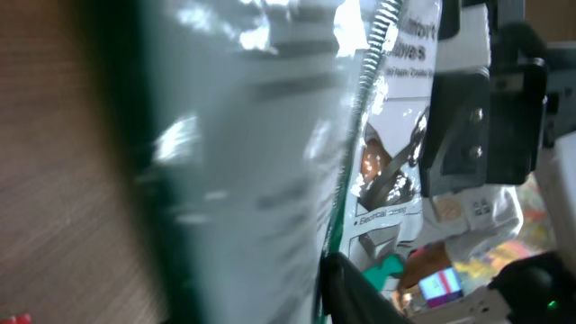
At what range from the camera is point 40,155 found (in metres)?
0.268

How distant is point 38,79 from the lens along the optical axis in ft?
0.952

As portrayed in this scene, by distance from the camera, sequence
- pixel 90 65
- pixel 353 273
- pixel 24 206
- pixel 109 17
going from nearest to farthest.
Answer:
pixel 353 273 < pixel 24 206 < pixel 90 65 < pixel 109 17

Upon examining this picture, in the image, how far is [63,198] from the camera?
0.273 meters

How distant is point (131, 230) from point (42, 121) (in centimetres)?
14.0

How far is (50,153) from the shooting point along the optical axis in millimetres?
276

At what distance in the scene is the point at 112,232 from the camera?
306 mm

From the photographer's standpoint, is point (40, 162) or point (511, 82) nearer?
point (511, 82)

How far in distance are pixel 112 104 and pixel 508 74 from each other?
401mm

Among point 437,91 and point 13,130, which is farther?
point 13,130

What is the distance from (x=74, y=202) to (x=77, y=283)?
7.5 centimetres

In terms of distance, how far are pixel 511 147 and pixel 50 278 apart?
34.8 cm

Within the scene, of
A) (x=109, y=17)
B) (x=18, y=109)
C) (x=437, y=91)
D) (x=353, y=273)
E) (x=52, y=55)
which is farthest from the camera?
(x=109, y=17)

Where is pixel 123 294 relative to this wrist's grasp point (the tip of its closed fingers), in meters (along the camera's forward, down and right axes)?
(0.198, 0.100, -0.167)

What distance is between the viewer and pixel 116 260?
29.8cm

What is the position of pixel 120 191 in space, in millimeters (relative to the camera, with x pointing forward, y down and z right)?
(331, 32, -193)

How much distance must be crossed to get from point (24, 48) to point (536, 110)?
428 mm

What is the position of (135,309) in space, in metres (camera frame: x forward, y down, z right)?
(0.299, 0.151, -0.159)

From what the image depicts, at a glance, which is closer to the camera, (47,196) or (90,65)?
(47,196)

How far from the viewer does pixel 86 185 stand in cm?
29.8

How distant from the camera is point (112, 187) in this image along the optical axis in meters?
0.325

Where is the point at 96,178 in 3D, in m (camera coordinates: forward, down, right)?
(0.310, 0.017, -0.206)

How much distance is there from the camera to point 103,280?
0.280 meters

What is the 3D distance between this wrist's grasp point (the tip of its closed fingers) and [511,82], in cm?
15.5

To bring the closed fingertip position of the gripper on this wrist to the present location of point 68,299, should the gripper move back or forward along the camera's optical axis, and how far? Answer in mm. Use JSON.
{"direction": "forward", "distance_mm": 153}

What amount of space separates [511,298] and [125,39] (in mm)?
563

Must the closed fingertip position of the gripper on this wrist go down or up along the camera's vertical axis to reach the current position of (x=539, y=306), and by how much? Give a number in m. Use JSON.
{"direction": "down", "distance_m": 0.115}
